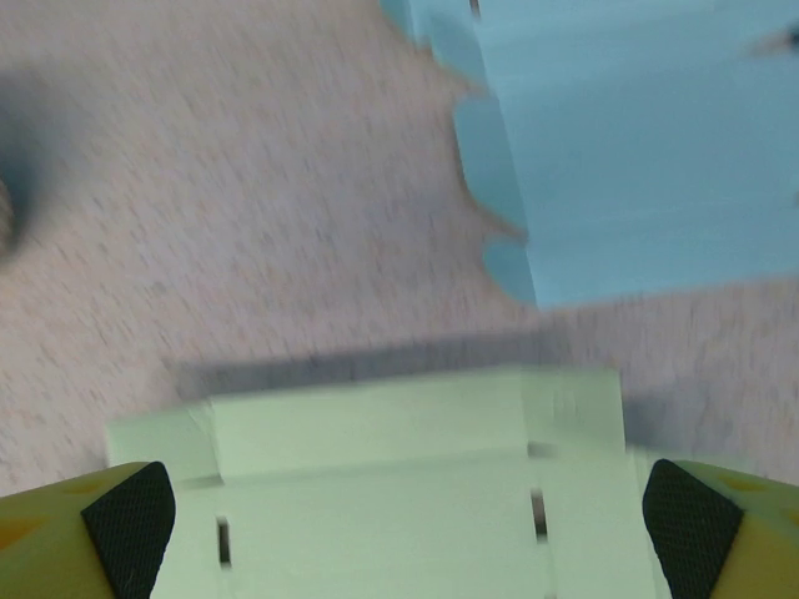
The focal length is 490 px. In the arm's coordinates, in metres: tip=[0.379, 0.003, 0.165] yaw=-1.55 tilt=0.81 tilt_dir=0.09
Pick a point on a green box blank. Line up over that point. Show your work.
Green box blank: at (376, 474)
Where the gripper would land: (432, 483)
Offset right in the image: about -0.027 m
Offset up in the image: about 0.005 m
Image right, in the arm's axes = (cos(yaw), sin(yaw)) = (cos(-1.55), sin(-1.55)) = (0.021, -1.000)
Image up, in the arm's axes = (-sin(yaw), cos(yaw)) = (1.000, 0.021)
Move = offset right * image right + offset up * image up = -0.027 * (0.021, -1.000) + 0.005 * (1.000, 0.021) = (0.004, 0.027) m
Target = tip + move = (0.379, 0.003) + (0.004, 0.027) = (0.383, 0.030) m
Distance to move = sqrt(0.004^2 + 0.027^2) = 0.027 m
Lined up already (within 0.02 m)? 0.027 >= 0.02, so no
